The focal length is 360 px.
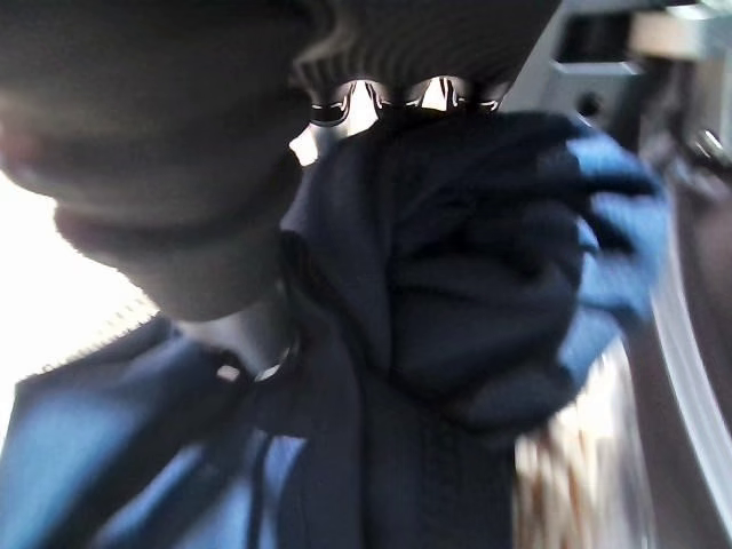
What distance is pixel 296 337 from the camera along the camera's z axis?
0.330ft

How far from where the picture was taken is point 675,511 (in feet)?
0.409

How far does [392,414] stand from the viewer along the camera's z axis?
0.306 feet

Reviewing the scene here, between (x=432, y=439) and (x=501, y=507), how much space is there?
23mm

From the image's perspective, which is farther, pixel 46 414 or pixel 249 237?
pixel 46 414

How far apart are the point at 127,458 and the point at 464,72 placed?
12.6 cm

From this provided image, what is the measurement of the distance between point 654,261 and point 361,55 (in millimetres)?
97

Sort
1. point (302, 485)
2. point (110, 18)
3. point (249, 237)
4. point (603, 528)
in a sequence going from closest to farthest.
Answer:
point (110, 18) < point (249, 237) < point (302, 485) < point (603, 528)

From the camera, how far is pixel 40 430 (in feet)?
0.320

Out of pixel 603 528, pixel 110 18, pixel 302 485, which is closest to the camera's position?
pixel 110 18

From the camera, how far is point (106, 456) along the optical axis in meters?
0.098

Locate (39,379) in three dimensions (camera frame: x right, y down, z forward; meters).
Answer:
(-0.089, 0.025, 0.104)

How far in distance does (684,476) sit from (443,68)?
0.156 metres

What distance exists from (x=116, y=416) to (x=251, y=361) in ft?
0.139

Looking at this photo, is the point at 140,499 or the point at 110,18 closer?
the point at 110,18

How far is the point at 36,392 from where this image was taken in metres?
0.102

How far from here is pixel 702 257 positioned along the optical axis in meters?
0.138

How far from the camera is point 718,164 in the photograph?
138 millimetres

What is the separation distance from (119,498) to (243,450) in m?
0.034

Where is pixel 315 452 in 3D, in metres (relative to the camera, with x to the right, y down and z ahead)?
(-0.009, 0.041, 0.092)

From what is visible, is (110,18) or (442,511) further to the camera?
(442,511)

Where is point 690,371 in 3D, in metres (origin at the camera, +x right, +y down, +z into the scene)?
(0.126, 0.029, 0.133)

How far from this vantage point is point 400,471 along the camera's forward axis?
0.088 m
